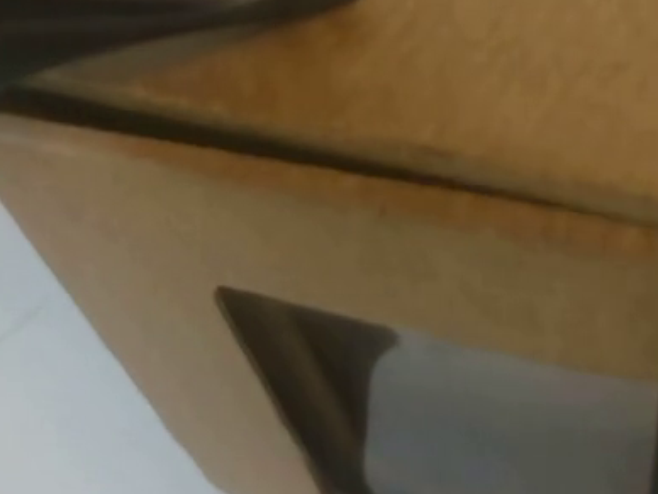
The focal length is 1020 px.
[request] Does the gap between the lens and point (55, 438) exceed 23 centimetres?
[reply] Yes.
[request] How far off is point (138, 449) from point (102, 438) in cm? Roughly is fine.
[reply] 2
[request] Assess if point (39, 286) is at a larger distance from the camera than point (53, 430).
[reply] Yes.
[request] How far is point (102, 438) from me, looking through this camera in cm? Roughly is fine.
[reply] 51
[request] Point (61, 340) from point (105, 455), distance in cm? Roughly is fine.
[reply] 9
[request] How far is point (53, 430) to point (39, 286) in cm? Roughly is fine.
[reply] 12
[request] What's the distance to point (61, 340) from the camera position in cm? Roughly is fine.
[reply] 57
[request] Point (138, 449) — depth in cm? Roughly is fine.
[reply] 50
